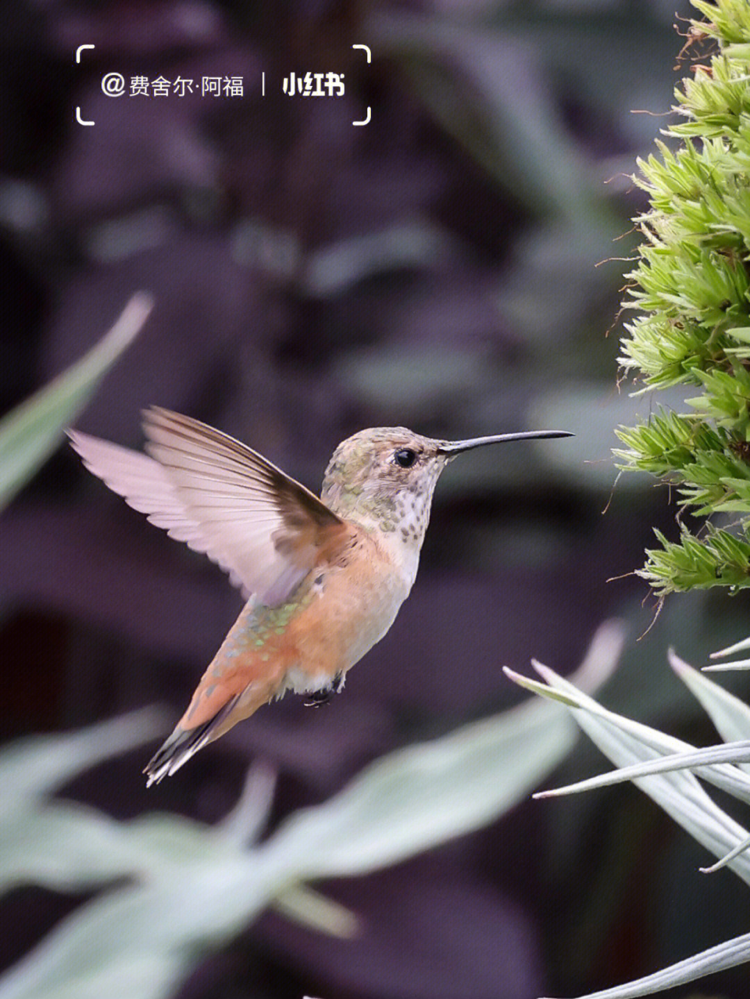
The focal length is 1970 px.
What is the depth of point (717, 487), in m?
0.27
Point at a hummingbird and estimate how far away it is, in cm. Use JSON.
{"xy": [284, 555], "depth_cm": 31.3}
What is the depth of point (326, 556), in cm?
32.2
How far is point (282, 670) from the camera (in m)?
0.33
